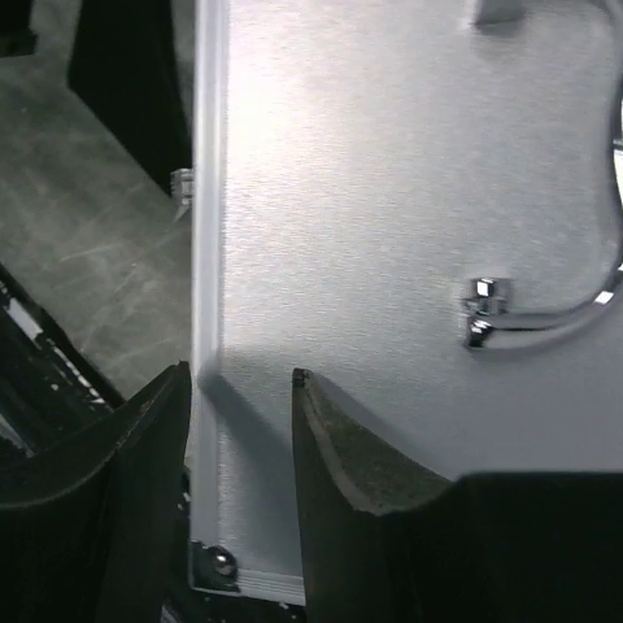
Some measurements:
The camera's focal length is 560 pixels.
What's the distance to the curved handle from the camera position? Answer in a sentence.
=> It's about 5.7 in away.
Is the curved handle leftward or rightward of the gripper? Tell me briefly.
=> Easy: right.
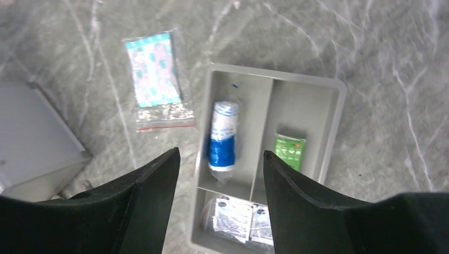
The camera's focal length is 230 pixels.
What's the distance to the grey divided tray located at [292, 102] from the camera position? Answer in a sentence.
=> It's about 10.5 in away.
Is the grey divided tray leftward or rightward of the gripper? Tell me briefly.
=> Easy: right.
